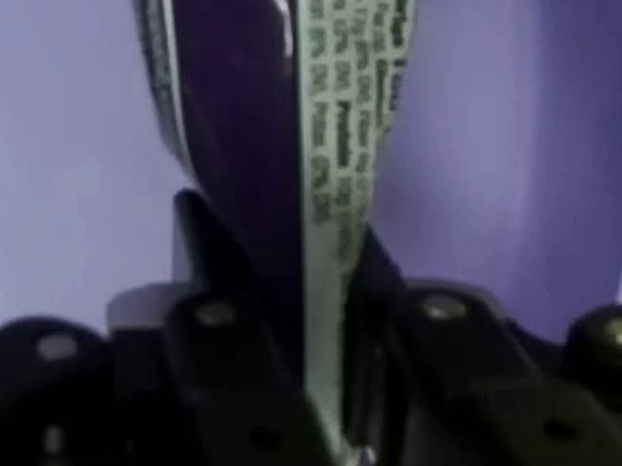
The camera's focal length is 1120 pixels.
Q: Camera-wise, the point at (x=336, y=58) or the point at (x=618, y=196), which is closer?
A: The point at (x=336, y=58)
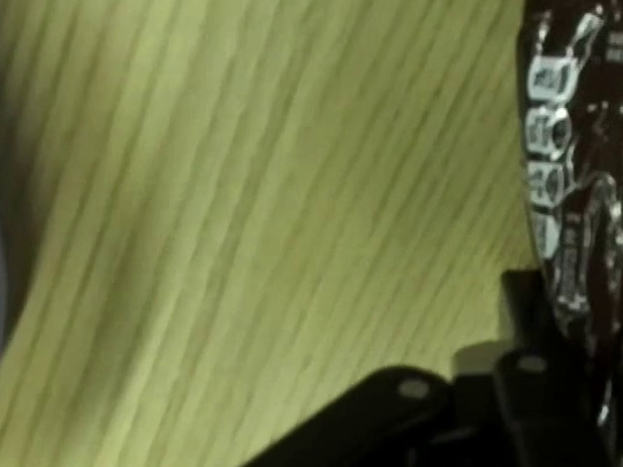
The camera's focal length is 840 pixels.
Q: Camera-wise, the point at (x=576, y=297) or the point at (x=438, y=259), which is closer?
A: The point at (x=576, y=297)
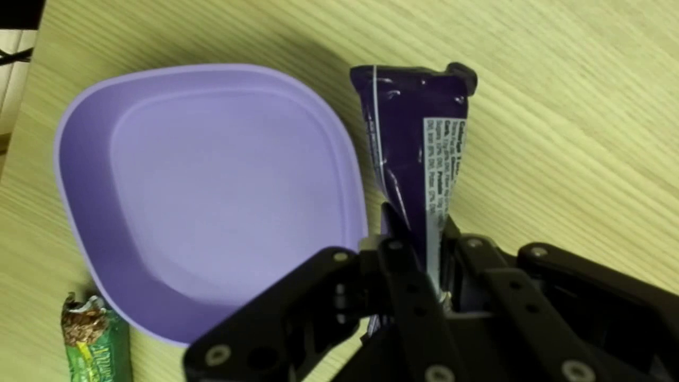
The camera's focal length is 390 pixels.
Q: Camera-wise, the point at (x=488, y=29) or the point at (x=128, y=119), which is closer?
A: The point at (x=488, y=29)
